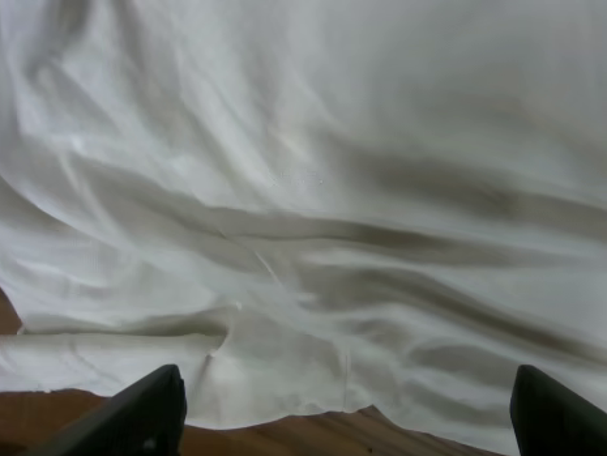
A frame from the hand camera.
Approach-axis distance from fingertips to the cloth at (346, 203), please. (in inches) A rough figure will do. 3 inches
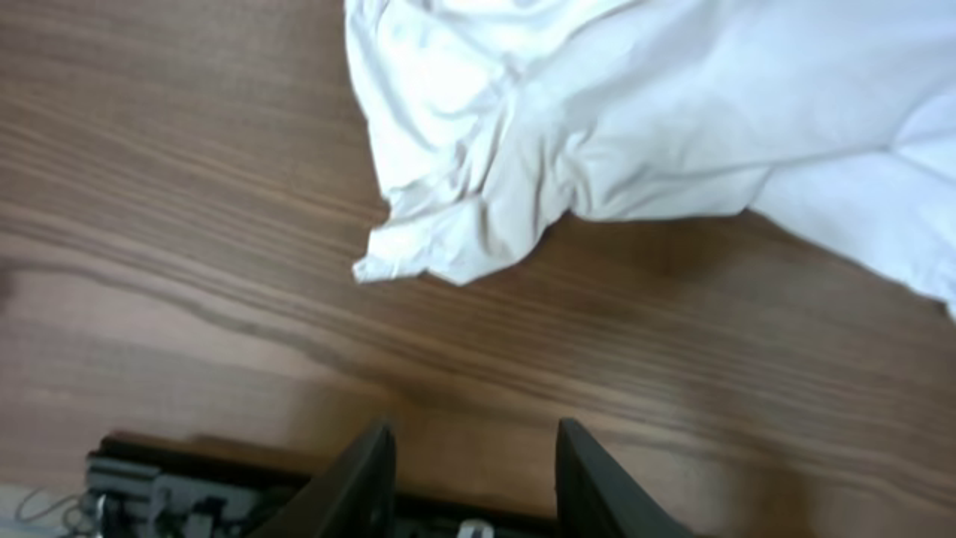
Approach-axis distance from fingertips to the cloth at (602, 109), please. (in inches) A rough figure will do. 10 inches
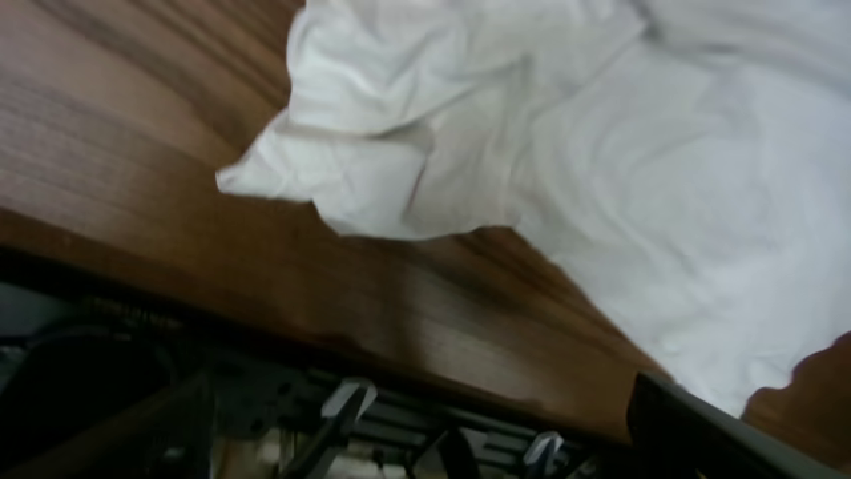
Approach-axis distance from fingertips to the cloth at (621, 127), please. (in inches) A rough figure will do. 8 inches
